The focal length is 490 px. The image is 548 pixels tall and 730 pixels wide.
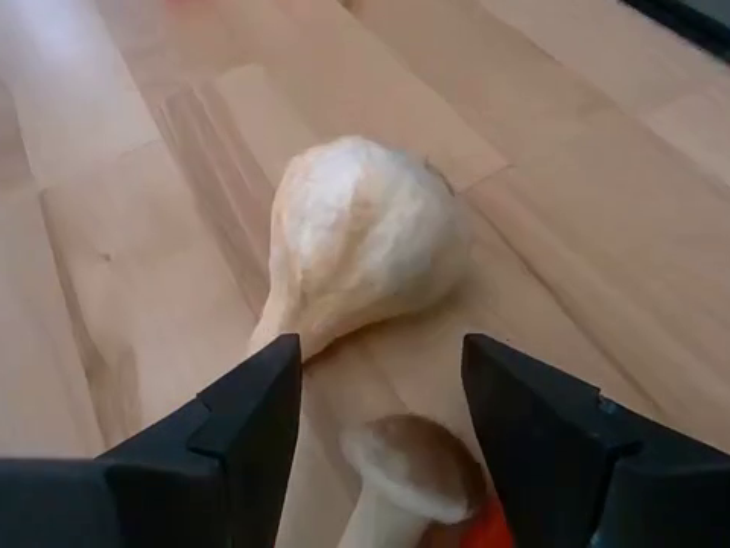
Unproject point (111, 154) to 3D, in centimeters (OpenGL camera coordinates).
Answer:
(-9.2, 4.3, -17.3)

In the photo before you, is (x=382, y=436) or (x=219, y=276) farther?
(x=219, y=276)

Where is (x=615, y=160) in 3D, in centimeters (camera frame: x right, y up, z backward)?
(7.8, 3.6, -15.9)

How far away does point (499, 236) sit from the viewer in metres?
0.145

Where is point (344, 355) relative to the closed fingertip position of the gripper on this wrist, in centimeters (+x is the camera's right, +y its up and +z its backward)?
(-1.0, -0.1, -1.8)

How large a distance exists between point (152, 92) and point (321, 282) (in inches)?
5.17

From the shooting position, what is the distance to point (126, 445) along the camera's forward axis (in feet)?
0.197

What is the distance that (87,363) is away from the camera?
0.130m

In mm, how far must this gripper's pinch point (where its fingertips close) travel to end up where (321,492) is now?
33

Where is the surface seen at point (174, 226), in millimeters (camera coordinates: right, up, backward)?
(-61, 15, -154)

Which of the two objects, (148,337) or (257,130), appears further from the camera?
(257,130)

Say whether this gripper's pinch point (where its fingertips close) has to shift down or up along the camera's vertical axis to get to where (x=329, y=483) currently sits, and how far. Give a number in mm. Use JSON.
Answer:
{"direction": "down", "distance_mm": 28}

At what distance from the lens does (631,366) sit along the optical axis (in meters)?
0.123

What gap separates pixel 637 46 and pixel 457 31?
2.63 inches

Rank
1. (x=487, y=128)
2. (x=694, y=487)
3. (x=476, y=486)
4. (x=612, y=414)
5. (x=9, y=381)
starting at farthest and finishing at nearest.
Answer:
(x=487, y=128) > (x=9, y=381) > (x=476, y=486) > (x=612, y=414) > (x=694, y=487)

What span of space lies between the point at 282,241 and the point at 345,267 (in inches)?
0.70

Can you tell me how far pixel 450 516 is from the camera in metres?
0.100

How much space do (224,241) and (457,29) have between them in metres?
0.129

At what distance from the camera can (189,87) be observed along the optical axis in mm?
191

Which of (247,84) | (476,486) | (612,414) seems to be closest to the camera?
(612,414)

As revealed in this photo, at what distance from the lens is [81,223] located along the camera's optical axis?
6.17 inches

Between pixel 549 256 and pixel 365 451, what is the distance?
7.5cm

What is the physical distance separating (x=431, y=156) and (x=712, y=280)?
0.087m

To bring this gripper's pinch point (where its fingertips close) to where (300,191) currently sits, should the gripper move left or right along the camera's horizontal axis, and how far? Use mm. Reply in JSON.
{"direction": "left", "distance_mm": 20}

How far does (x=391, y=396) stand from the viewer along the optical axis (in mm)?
122

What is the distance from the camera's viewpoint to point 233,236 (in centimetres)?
15.0
